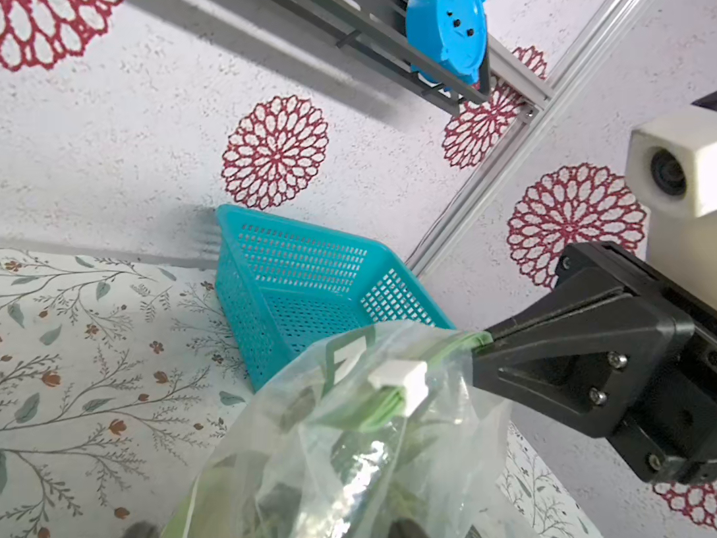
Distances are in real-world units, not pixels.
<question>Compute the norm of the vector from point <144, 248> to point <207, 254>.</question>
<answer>9.5 centimetres</answer>
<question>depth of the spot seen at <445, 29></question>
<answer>50.5 centimetres</answer>
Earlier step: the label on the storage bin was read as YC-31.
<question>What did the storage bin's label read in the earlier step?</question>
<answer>YC-31</answer>
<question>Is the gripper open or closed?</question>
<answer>Closed on the bag</answer>
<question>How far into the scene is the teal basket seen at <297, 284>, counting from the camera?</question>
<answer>69.5 centimetres</answer>
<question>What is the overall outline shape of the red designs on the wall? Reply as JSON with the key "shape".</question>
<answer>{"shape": "round"}</answer>
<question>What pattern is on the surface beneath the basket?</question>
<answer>It has a print of thin branches, leaves and small flowers on a pale background.</answer>
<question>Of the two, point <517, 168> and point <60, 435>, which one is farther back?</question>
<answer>Point <517, 168></answer>
